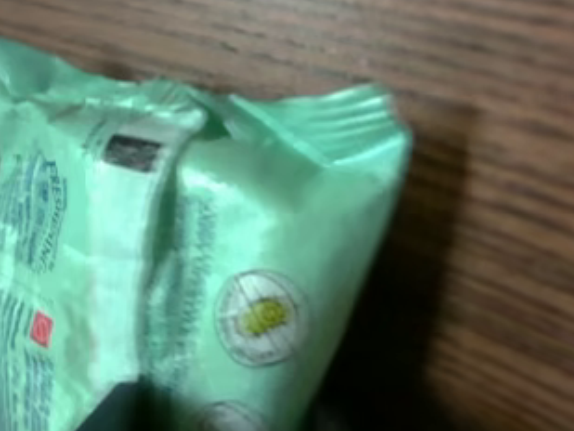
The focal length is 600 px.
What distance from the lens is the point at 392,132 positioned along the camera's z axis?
88 millimetres

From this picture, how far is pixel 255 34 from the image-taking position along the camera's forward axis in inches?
3.93

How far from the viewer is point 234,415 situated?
81 mm

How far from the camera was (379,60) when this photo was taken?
0.296ft

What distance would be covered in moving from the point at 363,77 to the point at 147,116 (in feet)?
0.110

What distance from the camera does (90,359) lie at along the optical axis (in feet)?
0.307

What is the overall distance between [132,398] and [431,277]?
1.86 inches

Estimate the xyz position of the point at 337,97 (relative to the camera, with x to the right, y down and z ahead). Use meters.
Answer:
(0.008, -0.018, 0.093)

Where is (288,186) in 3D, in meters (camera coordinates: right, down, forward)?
(0.000, -0.004, 0.078)

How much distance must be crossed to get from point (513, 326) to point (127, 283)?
0.181 feet

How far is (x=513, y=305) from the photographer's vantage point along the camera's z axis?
88mm

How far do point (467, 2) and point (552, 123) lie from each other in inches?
0.77

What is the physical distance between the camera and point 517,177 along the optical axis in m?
0.084

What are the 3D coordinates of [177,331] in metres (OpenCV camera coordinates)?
(-0.015, 0.016, 0.084)

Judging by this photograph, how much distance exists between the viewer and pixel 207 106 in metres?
0.094

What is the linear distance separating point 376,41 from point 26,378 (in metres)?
0.084

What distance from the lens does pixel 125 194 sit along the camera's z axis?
0.085 m
